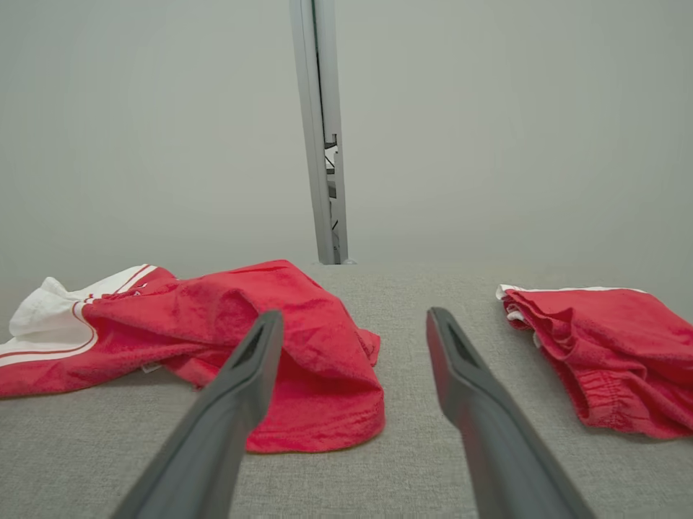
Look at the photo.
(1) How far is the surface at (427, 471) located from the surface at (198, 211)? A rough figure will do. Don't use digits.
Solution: sixty-seven centimetres
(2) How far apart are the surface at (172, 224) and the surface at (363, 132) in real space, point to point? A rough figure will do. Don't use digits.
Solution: forty-four centimetres
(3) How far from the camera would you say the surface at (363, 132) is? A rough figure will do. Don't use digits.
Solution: sixty-seven centimetres
